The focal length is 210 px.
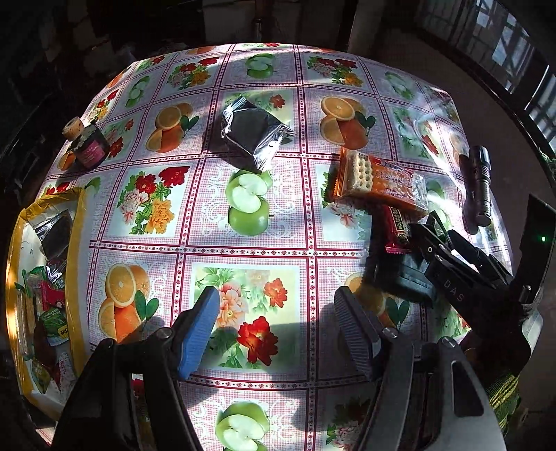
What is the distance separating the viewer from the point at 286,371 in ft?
0.513

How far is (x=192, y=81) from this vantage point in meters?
0.267

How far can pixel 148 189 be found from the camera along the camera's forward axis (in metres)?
0.222

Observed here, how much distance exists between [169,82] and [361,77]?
338 millimetres

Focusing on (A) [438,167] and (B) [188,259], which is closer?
(B) [188,259]

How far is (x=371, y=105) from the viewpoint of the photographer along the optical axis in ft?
0.833

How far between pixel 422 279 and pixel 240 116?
0.917ft

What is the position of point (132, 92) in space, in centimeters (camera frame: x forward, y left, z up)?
(28.2, 29.2, 28.5)

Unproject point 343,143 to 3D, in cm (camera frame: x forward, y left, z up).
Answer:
(24.6, -8.4, 11.5)

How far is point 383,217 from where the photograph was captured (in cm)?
20.5

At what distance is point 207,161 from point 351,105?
21.1 cm

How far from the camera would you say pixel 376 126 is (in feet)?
0.810

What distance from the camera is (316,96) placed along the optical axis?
0.254 m

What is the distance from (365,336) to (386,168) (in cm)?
21.0

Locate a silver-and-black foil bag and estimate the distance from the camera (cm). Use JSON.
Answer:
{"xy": [253, 133], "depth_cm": 22.7}

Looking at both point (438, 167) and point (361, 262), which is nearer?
point (361, 262)

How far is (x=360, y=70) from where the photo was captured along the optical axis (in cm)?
27.4

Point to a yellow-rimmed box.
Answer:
(78,243)

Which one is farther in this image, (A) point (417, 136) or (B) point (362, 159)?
(A) point (417, 136)
